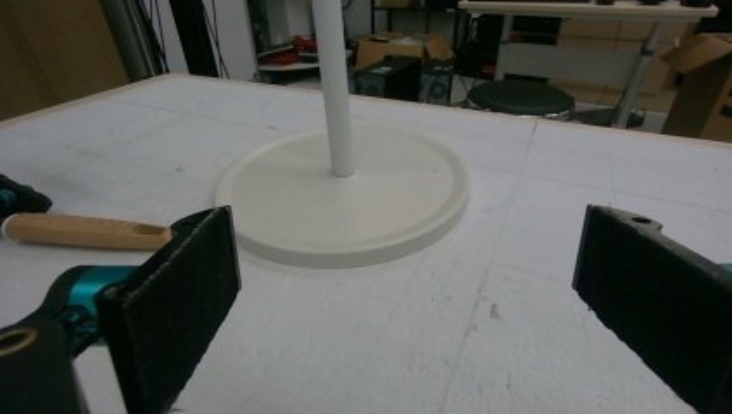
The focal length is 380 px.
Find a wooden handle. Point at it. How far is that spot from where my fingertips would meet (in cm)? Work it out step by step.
Where the fingertips would meet: at (395, 228), depth: about 11.2 cm
Wooden handle: at (69, 230), depth: about 25.3 cm
Forward = object depth - fingertip depth = 25.3 - 11.2 = 14.1 cm
Right of the fingertips: about -21.0 cm
Down from the fingertips: about 1.0 cm
Total distance = sqrt(forward^2 + right^2 + down^2) = sqrt(14.1^2 + (-21.0)^2 + 1.0^2) = 25.3 cm
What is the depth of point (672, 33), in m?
1.923
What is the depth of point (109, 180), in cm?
34.5
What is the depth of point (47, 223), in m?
0.261
